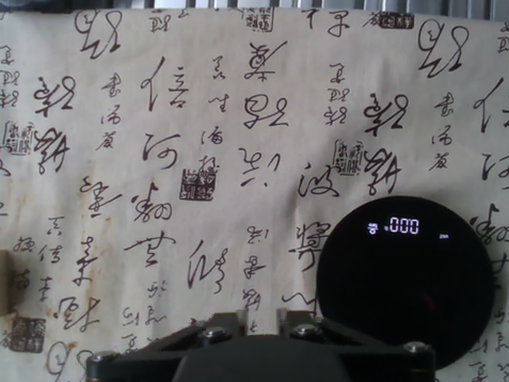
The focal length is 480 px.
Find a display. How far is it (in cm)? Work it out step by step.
Location: (407, 271)
Edge pixels: (329, 236), (491, 310)
Span in pixels = sqrt((491 - 329)^2 + (310 - 236)^2) = 178 px
Real span ≈ 14.5 cm
Depth = focal length * real span / span in pixels = 480 * 14.5 / 178 = 39.1 cm
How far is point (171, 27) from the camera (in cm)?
43.7
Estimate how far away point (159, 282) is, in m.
0.43
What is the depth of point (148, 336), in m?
0.43
